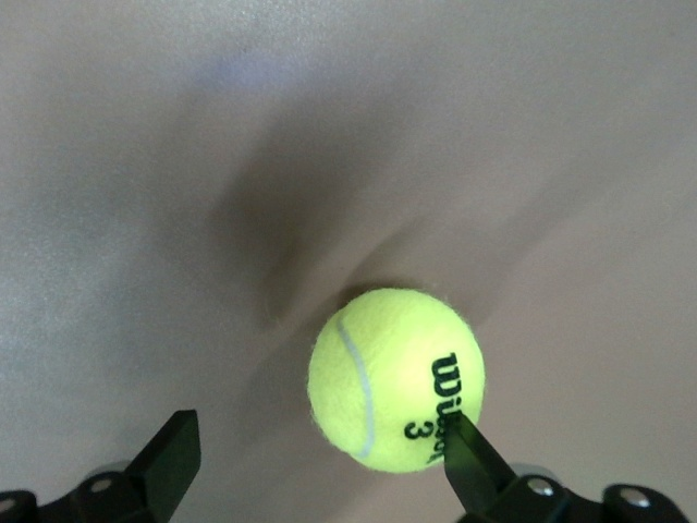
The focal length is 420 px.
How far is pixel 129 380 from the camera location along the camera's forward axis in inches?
6.99

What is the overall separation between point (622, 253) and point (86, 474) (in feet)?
0.901

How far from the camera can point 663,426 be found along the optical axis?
269 mm

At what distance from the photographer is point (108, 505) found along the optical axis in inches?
3.75

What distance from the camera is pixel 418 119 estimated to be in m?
0.157

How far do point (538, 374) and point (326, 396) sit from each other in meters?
0.136

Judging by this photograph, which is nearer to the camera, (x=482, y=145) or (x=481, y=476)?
(x=481, y=476)

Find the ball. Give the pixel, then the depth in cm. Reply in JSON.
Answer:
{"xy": [395, 377], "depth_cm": 13.4}

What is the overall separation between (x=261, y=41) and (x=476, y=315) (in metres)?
0.146

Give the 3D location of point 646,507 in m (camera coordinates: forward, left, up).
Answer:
(0.091, -0.064, -0.053)

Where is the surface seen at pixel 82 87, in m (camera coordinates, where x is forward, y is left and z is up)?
(0.131, 0.084, 0.055)

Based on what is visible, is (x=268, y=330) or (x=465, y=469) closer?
(x=465, y=469)

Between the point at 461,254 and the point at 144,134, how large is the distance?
132mm

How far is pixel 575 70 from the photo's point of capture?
161mm

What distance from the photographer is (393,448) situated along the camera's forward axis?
0.137 meters

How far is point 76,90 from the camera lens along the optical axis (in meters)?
0.131

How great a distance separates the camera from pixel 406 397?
13.3cm

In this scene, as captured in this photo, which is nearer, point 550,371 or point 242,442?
point 242,442
